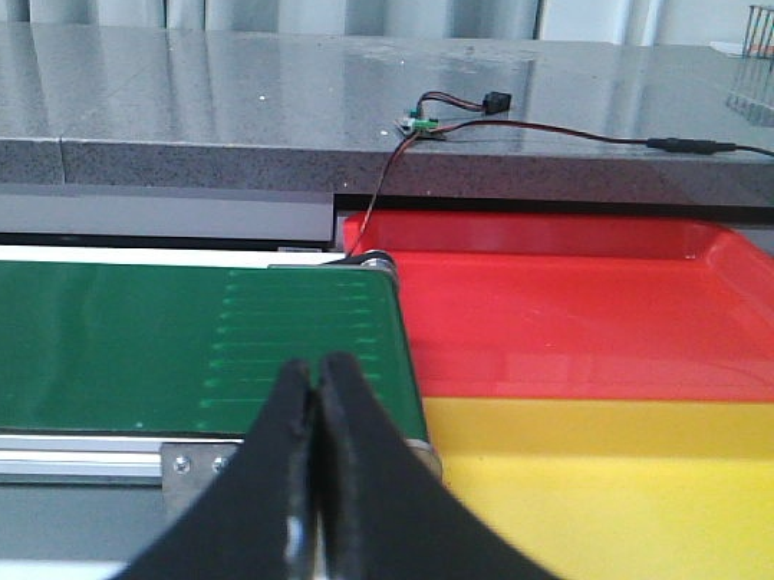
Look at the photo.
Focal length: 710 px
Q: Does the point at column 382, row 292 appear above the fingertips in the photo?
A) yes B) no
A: A
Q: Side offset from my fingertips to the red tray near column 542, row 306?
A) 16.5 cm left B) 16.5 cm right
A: B
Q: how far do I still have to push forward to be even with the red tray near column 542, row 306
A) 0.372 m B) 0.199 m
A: A
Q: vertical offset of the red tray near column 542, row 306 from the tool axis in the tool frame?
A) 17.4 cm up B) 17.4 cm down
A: B
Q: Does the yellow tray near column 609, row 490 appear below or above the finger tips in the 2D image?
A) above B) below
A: B
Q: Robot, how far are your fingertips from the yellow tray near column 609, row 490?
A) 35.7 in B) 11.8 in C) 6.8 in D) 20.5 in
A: B
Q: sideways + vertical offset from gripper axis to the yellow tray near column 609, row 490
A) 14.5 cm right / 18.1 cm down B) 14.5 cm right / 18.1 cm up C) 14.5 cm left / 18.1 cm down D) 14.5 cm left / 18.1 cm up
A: A
